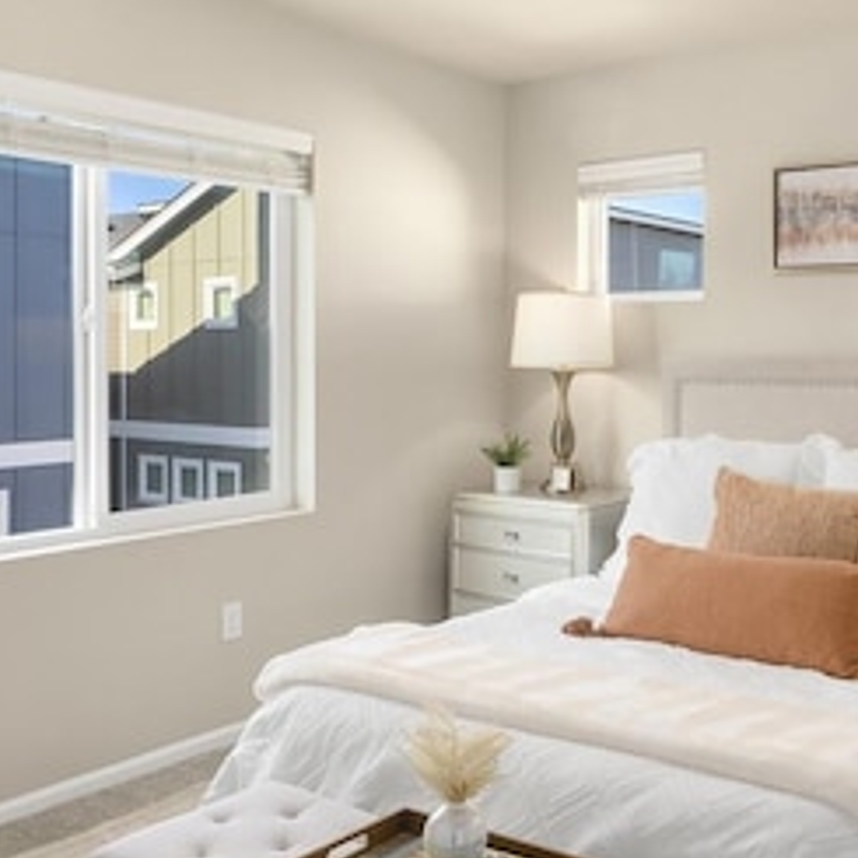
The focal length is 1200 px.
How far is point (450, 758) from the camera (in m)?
1.884
